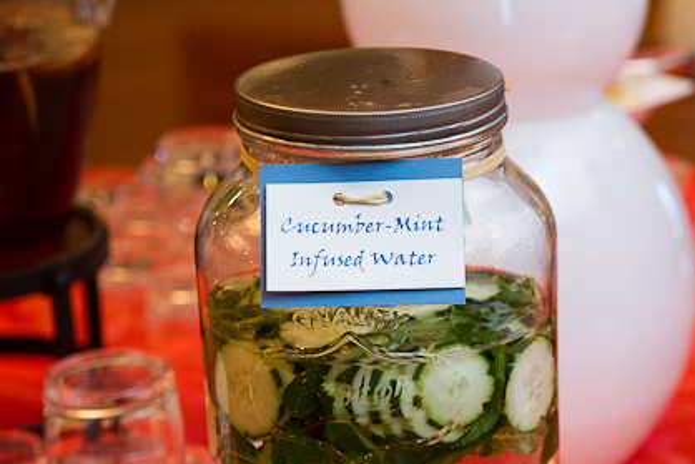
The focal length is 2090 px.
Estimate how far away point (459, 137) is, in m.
0.92
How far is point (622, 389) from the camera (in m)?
1.27
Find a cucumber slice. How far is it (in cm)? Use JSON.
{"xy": [250, 388], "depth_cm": 92.8}
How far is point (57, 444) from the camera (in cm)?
130.7
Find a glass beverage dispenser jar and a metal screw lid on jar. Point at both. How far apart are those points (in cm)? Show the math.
Glass beverage dispenser jar: pixel (381, 388), depth: about 91.4 cm
Metal screw lid on jar: pixel (369, 98), depth: about 91.6 cm
Offset across the image: about 12.7 cm
Depth offset = 91.6 - 91.4 = 0.2 cm
Total distance = sqrt(offset across the image^2 + depth offset^2) = sqrt(12.7^2 + 0.2^2) = 12.7 cm
